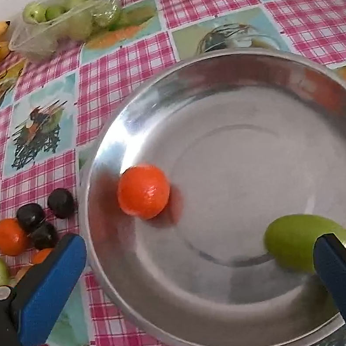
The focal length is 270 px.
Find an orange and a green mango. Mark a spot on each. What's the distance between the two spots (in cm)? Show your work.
Orange: at (143, 191), depth ~ 17.8 cm
Green mango: at (305, 243), depth ~ 14.3 cm
Gap across the image ~ 10.2 cm
Depth gap = 17.8 - 14.3 = 3.5 cm
Total distance = sqrt(gap across the image**2 + depth gap**2) = sqrt(10.2**2 + 3.5**2) = 10.8 cm
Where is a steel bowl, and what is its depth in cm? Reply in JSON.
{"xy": [265, 159], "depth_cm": 20.3}
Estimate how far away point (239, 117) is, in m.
0.223
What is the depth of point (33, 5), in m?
0.324
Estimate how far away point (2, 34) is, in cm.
36.7
